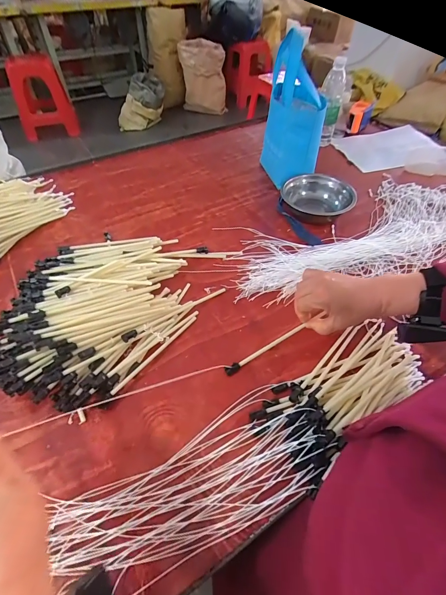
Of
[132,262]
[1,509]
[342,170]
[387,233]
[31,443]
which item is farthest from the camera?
[342,170]

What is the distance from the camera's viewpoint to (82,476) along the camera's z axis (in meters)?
0.371

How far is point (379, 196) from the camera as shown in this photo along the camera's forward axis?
2.486 feet

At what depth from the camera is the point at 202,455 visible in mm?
387

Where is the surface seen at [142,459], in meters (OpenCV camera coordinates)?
(-0.100, 0.201, 0.383)

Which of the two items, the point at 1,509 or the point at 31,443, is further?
the point at 31,443

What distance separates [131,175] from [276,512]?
2.646ft

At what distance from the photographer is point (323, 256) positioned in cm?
59.9

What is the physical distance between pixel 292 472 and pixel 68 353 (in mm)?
331

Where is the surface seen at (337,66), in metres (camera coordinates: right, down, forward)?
(0.301, -0.606, 0.808)

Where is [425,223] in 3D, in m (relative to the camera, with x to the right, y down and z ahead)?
(0.443, -0.163, 0.672)

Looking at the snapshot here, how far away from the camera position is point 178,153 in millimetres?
885

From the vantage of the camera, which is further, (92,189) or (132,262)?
(92,189)

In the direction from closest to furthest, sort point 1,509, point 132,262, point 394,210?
point 1,509, point 132,262, point 394,210

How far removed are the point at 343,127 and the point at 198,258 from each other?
771mm

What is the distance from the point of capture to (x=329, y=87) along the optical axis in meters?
0.822

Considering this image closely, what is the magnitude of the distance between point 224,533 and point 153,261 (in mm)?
425

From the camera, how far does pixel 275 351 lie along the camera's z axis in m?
0.485

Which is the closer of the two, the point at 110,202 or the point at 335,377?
the point at 335,377

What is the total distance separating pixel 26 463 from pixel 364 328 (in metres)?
0.513

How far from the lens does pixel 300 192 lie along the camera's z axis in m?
0.756

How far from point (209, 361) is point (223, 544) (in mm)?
219

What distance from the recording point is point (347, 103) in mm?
1005
